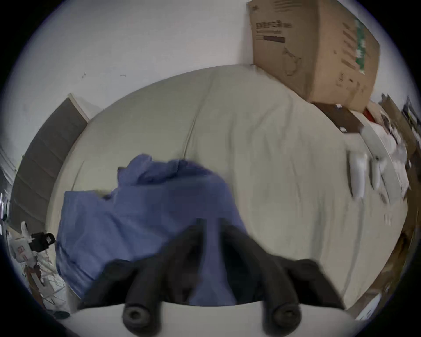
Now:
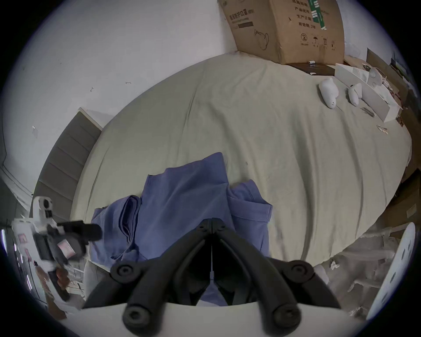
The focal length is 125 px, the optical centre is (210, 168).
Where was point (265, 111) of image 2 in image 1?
[288, 202]
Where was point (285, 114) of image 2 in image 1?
[310, 212]
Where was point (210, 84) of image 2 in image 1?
[217, 113]
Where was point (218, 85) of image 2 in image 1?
[228, 119]
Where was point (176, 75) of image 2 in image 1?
[177, 79]
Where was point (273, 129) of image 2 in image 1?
[290, 240]
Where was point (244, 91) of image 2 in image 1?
[264, 147]
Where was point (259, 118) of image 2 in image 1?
[279, 216]
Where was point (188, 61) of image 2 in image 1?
[195, 64]
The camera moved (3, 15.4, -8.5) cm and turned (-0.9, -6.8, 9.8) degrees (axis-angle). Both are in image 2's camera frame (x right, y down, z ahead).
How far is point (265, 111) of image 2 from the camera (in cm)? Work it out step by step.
Same point in image 1: (288, 202)
Lens distortion: too large to triangulate
Depth by eye ≈ 24.0 cm
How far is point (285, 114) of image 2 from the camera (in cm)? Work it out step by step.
Same point in image 1: (310, 212)
Lens distortion: too large to triangulate
Depth by eye ≈ 21.8 cm
